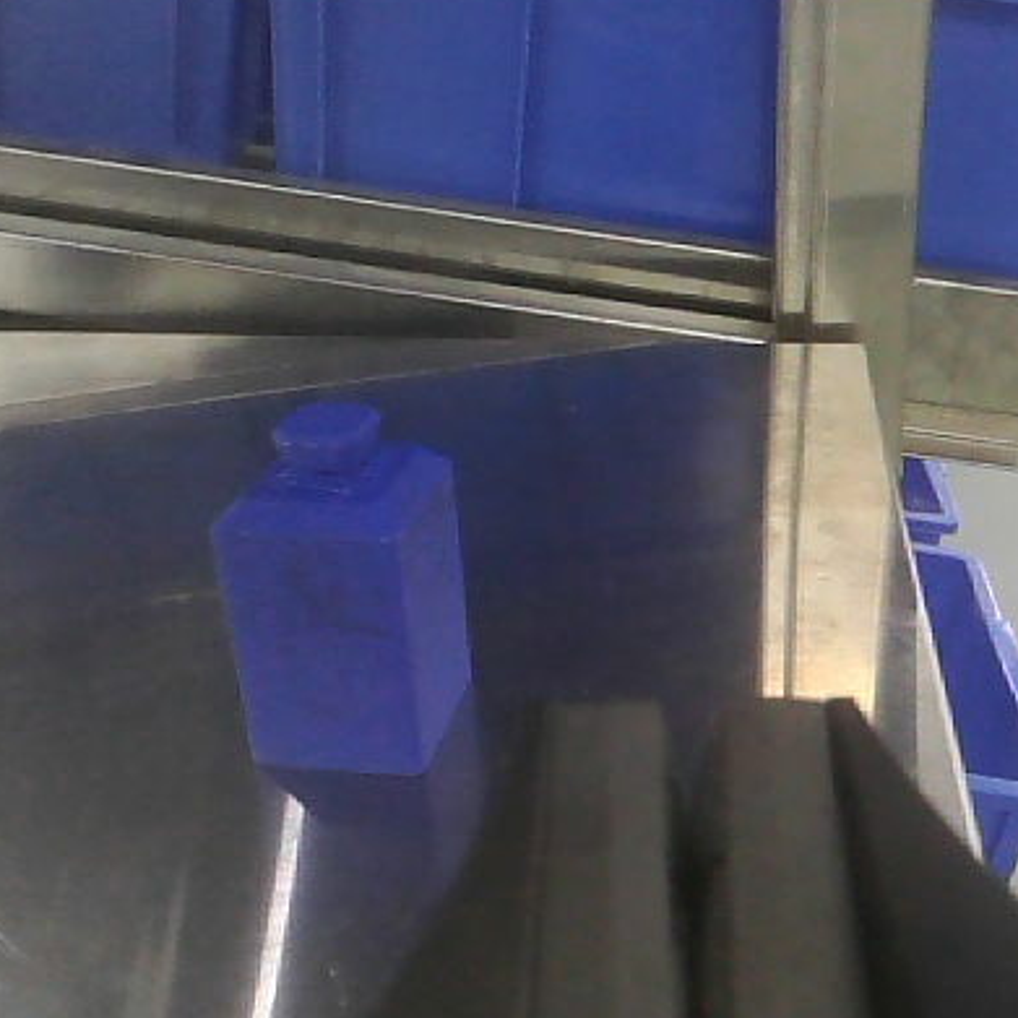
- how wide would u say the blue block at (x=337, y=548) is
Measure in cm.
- 5.5 cm or so.
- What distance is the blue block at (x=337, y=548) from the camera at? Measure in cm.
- About 29.3 cm from the camera.
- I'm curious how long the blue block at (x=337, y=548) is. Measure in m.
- 0.092 m end to end.
